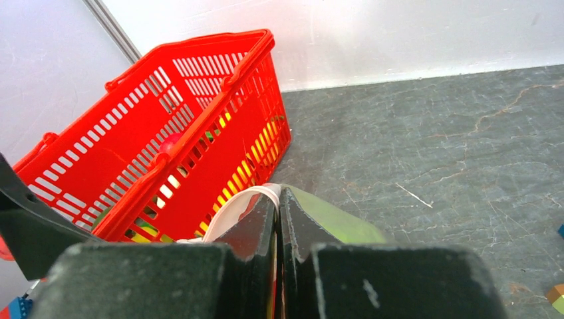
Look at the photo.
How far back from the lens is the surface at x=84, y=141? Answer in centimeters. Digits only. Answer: 55.0
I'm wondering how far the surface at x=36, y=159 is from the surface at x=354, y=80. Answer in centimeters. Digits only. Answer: 65.6
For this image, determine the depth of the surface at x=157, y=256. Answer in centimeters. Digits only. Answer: 3.3
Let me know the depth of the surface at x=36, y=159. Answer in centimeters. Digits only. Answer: 46.1
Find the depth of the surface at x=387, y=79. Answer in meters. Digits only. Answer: 0.670
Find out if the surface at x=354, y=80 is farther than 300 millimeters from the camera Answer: yes
